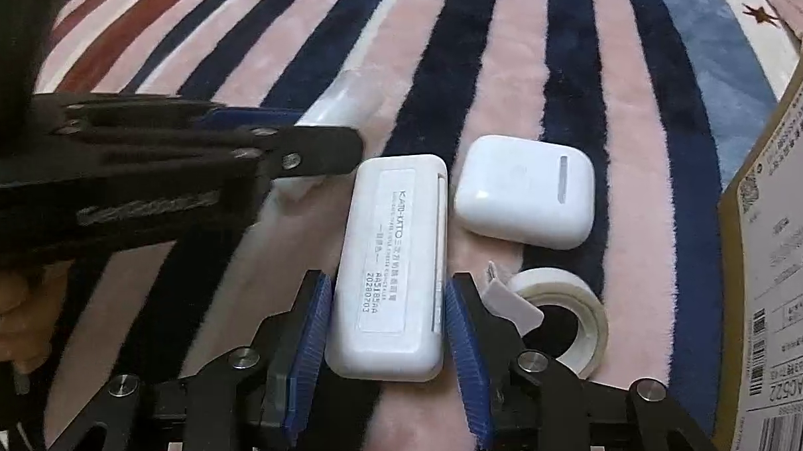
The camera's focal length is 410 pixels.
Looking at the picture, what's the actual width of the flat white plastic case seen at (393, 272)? ~3.4 cm
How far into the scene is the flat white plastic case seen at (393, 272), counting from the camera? ~12.4 cm
